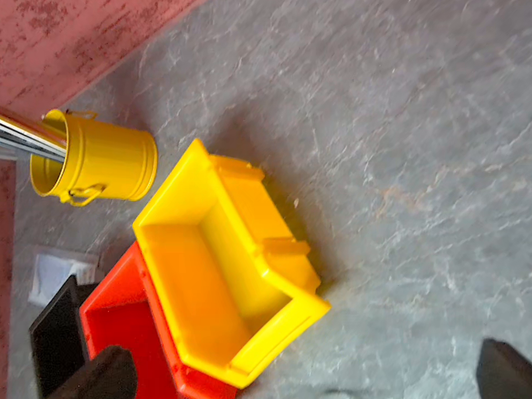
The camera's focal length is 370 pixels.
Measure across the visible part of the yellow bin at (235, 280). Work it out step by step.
True span ≈ 18.2 cm
Edge pixels: (167, 178), (277, 354)
Span in the image = √((277 − 167)² + (354 − 178)²) = 208 px
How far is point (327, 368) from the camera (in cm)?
33.0
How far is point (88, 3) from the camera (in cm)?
50.5
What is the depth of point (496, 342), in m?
0.093
